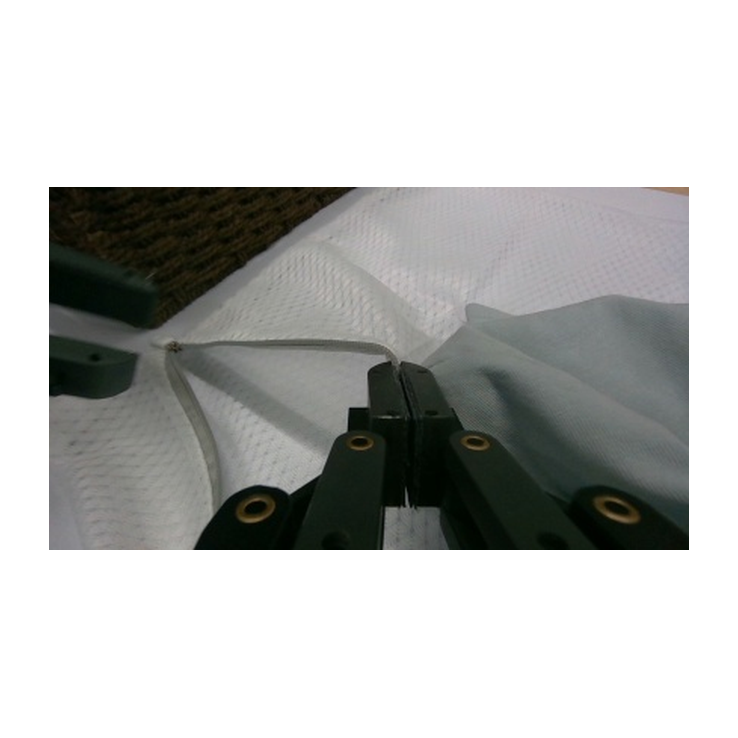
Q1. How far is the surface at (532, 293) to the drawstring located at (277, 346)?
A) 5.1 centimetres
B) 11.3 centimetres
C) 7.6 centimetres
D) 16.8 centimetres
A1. D)

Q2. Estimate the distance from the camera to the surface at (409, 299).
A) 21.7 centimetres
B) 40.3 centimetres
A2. A)

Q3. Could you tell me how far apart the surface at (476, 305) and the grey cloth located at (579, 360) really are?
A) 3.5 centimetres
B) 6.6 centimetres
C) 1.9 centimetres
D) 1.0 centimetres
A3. B)

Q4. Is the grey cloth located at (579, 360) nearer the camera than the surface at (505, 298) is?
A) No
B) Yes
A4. B)

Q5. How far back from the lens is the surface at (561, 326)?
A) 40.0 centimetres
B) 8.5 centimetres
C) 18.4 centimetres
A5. C)

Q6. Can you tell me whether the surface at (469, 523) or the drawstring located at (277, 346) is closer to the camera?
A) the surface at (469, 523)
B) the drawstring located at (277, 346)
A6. A)

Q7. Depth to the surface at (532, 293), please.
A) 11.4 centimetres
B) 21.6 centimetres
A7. B)

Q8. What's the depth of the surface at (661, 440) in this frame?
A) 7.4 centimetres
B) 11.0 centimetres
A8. B)

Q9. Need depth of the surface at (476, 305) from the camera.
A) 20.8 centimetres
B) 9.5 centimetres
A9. A)

